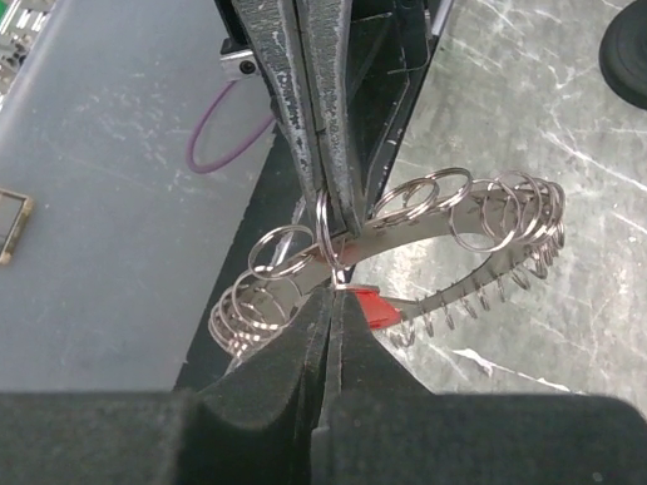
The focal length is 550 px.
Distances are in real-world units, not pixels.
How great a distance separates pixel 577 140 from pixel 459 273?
148mm

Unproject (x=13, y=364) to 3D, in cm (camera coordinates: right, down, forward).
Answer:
(-31.1, 12.2, 56.4)

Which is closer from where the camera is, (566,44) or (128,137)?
(566,44)

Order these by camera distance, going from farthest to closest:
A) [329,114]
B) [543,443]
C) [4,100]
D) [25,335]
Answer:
[4,100]
[25,335]
[329,114]
[543,443]

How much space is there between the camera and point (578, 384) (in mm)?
388

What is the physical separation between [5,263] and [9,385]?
132 millimetres

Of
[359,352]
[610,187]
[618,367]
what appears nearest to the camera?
[359,352]

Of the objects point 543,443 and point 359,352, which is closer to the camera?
point 543,443

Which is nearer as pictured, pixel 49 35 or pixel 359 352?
pixel 359 352

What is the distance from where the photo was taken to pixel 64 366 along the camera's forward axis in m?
0.54

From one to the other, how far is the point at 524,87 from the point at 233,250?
300 millimetres

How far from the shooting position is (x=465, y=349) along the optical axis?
42.3cm

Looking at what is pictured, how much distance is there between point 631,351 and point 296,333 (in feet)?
1.19

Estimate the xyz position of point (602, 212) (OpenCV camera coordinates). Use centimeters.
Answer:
(22.0, -2.4, 41.6)

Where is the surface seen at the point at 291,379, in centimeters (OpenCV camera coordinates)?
(-0.5, 2.1, 8.6)

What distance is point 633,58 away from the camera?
424mm

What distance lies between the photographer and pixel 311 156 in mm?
144

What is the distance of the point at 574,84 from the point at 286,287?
1.294 feet

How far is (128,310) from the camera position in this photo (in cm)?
53.5

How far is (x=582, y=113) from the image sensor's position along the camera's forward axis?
1.452 ft

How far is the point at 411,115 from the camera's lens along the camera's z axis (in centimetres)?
49.6

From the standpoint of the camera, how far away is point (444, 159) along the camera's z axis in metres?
0.47

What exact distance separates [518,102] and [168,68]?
376 millimetres
